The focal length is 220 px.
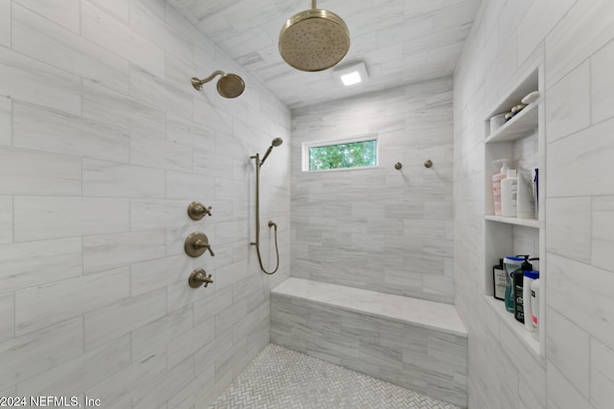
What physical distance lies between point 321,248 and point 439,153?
4.42 ft

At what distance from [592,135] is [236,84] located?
142 cm

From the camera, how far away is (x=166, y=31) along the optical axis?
1.16 meters

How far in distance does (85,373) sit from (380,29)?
87.0 inches

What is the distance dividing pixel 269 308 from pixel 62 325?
138cm

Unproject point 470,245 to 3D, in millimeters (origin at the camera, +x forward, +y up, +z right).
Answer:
(1324, -257, 1010)

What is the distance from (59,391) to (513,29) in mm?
2129

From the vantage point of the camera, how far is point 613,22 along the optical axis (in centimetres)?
44

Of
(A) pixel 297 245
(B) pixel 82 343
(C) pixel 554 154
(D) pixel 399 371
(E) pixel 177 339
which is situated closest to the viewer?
(C) pixel 554 154

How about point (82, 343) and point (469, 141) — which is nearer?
point (82, 343)

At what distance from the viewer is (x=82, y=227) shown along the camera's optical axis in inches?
32.9

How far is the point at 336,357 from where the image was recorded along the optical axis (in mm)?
1701

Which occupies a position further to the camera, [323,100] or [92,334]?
[323,100]

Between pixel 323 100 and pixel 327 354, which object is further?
pixel 323 100

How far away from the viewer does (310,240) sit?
2240mm

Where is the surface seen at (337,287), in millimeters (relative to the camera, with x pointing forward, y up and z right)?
(2066, -802, 300)

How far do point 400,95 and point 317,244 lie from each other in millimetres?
1572

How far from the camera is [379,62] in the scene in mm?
1617

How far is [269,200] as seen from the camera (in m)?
1.98

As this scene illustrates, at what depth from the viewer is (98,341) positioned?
0.87m

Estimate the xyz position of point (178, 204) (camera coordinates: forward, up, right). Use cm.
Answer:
(119, 0, -70)

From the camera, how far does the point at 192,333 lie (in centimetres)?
125

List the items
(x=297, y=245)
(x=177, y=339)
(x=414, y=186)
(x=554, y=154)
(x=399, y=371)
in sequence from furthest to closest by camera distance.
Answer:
(x=297, y=245)
(x=414, y=186)
(x=399, y=371)
(x=177, y=339)
(x=554, y=154)
